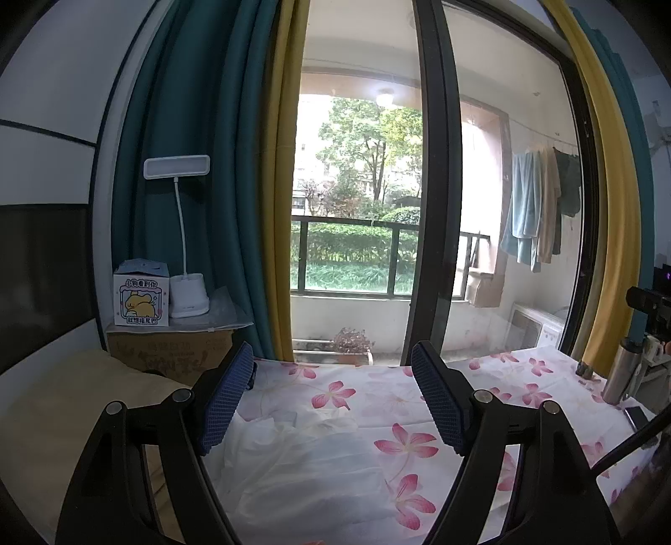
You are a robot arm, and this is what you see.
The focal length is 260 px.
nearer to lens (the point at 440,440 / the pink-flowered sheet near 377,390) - The point at 440,440
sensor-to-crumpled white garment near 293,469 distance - 9.7 inches
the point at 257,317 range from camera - 21.6 inches
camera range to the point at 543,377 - 19.3 inches
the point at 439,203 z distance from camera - 24.5 inches
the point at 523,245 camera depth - 52.6 inches
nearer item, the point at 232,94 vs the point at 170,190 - The point at 232,94
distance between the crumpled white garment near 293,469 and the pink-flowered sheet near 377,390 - 12.7 inches
